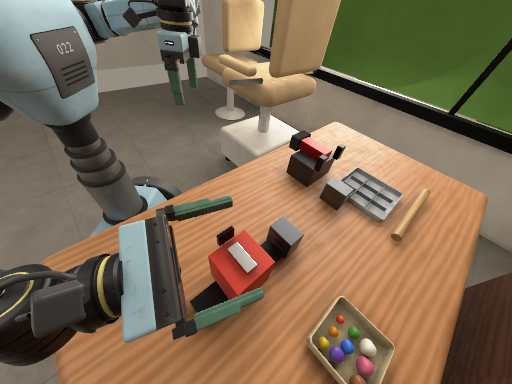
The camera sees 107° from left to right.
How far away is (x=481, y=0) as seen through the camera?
1301mm

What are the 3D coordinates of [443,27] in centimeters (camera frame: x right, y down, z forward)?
(144.1, -126.4, 147.0)

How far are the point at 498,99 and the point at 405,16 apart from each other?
0.969m

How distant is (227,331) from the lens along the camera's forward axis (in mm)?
372

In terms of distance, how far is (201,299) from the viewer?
0.387 m

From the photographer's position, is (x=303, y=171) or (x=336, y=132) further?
(x=336, y=132)

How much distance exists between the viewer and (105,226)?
89.2 cm

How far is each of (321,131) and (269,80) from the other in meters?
0.577

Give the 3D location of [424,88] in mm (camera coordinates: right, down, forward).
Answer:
(1492, -917, 1694)

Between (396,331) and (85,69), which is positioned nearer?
(396,331)

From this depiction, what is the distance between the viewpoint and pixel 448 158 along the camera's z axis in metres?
1.517

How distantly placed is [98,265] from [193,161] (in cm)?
174.7

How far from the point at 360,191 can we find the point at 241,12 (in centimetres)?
192.9

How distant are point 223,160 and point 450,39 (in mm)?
2055

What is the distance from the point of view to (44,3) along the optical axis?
1.426 ft

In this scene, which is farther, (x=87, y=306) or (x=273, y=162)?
(x=273, y=162)

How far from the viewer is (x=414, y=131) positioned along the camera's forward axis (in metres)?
1.600

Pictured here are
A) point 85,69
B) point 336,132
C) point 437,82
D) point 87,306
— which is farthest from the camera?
point 437,82

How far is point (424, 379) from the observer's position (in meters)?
0.353

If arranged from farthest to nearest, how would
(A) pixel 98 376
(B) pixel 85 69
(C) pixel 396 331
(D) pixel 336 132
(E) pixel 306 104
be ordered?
(E) pixel 306 104
(D) pixel 336 132
(B) pixel 85 69
(C) pixel 396 331
(A) pixel 98 376

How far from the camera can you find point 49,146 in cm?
177.4

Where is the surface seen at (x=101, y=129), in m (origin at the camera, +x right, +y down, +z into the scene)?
(-1.648, -0.667, 2.040)

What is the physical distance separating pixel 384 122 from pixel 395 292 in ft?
5.751
